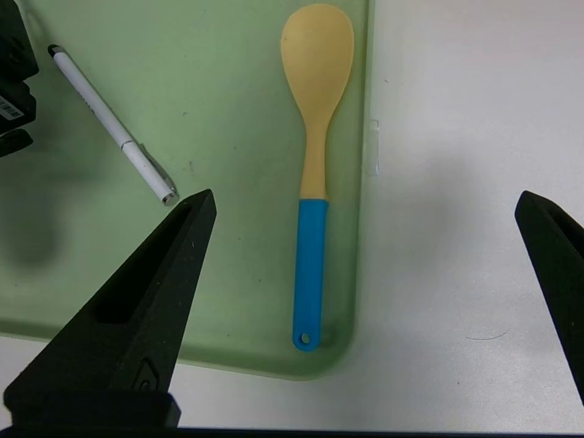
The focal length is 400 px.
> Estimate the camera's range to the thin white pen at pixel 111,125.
The depth is 25.6 cm.
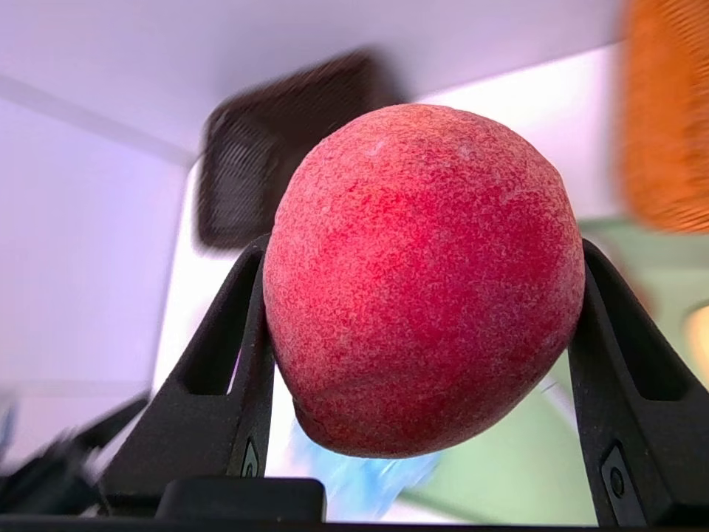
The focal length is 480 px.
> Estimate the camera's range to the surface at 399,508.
The depth is 45.7 cm.
